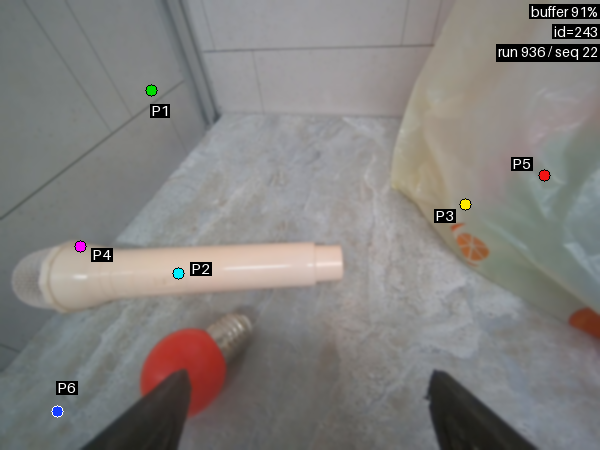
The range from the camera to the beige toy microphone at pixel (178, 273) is 18.3 centimeters.
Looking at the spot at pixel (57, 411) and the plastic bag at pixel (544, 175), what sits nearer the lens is the plastic bag at pixel (544, 175).
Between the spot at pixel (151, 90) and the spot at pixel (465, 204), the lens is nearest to the spot at pixel (465, 204).
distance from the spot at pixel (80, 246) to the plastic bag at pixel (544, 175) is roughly 29.2 centimeters
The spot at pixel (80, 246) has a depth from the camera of 19.0 centimeters.
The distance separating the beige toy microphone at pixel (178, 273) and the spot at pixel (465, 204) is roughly 21.0 centimeters.
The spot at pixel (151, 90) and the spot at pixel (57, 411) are 29.6 centimeters apart.
